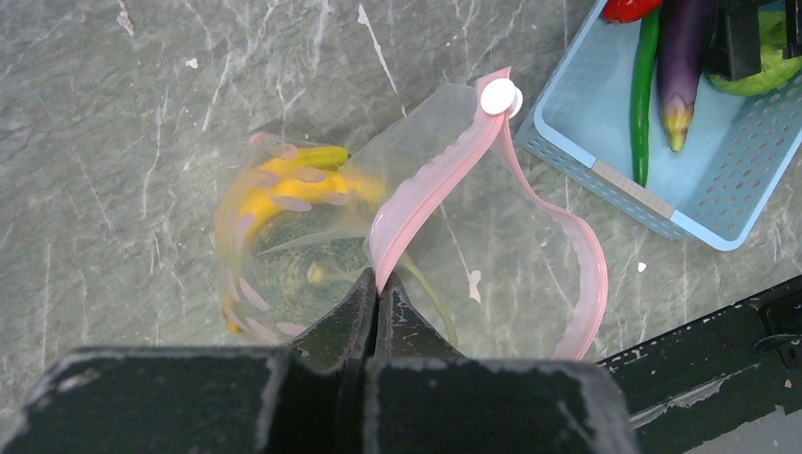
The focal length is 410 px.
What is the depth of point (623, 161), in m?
0.421
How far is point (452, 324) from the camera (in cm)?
40.4
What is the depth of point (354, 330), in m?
0.089
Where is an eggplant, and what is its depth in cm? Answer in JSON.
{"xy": [675, 90], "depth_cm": 39.7}
